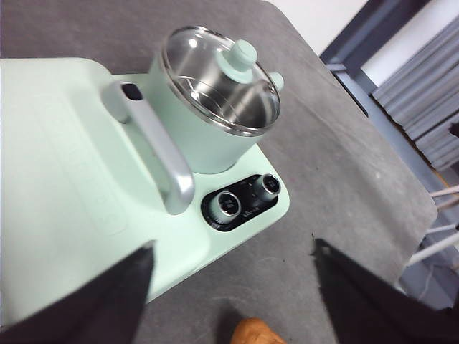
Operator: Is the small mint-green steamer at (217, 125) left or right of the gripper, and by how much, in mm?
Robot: 19 mm to the left
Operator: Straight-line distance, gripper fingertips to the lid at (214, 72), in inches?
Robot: 10.8 in
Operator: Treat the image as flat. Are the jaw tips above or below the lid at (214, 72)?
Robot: below
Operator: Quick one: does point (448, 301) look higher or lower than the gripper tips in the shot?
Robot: lower
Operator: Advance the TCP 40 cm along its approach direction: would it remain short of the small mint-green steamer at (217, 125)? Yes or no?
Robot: no
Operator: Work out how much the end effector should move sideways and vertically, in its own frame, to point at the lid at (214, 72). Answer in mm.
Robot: 24 mm to the left, 49 mm up
